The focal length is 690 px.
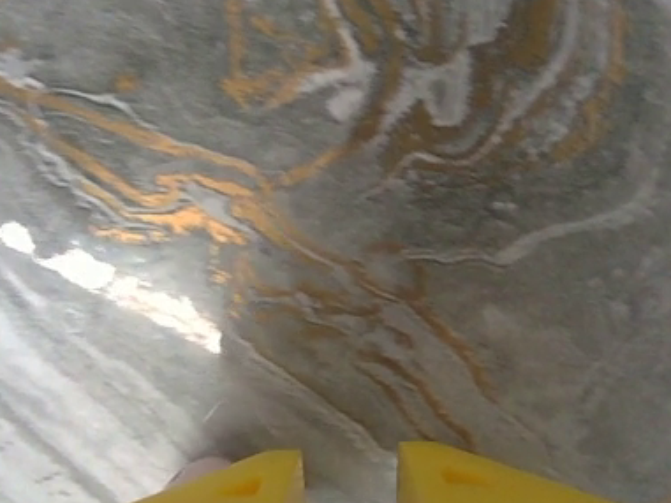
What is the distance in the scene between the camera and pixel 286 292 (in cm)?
9.2

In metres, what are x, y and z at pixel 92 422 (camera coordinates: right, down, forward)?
(-0.036, 0.025, 0.103)

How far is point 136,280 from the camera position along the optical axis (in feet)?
0.31

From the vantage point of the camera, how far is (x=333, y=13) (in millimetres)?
80

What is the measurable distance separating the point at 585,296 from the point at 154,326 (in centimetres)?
5.8

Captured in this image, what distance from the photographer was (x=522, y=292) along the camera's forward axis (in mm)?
87

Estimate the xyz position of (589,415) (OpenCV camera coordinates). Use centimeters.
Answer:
(3.3, 2.2, 9.1)

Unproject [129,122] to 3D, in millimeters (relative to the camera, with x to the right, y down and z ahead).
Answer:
(-26, -17, 88)

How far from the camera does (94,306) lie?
96mm

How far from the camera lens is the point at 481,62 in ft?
0.26

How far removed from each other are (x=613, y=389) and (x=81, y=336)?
73 mm

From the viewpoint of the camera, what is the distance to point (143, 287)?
0.10 m

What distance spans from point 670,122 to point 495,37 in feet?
0.07

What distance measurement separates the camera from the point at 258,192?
0.09 m

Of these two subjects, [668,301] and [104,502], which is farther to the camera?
[104,502]

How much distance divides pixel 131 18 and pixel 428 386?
6.1cm

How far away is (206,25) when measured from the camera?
82 millimetres

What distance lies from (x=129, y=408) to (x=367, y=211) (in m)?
0.05

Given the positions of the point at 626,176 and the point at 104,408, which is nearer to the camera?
the point at 626,176

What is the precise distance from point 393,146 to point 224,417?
46mm
